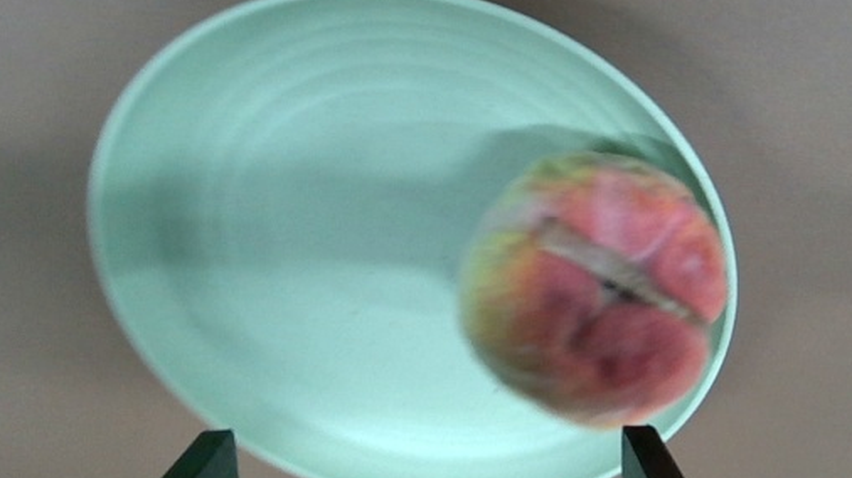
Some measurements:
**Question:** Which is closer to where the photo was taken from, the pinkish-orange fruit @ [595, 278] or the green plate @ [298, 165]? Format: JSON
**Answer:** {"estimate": "pinkish-orange fruit"}

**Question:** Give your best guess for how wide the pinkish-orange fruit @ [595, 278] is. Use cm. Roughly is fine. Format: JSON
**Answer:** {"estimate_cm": 8}

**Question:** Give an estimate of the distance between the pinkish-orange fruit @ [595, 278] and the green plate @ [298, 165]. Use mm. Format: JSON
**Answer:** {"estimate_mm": 111}

